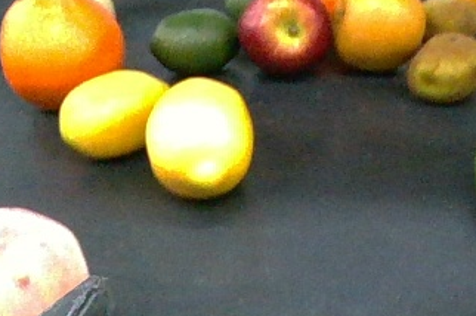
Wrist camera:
[request] The lemon near (200,132) is how far from the camera?
[reply] It's 36.5 centimeters away.
[request] Looking at the picture, what's the actual width of the lemon near (200,132)?
[reply] It's about 6.8 centimeters across.
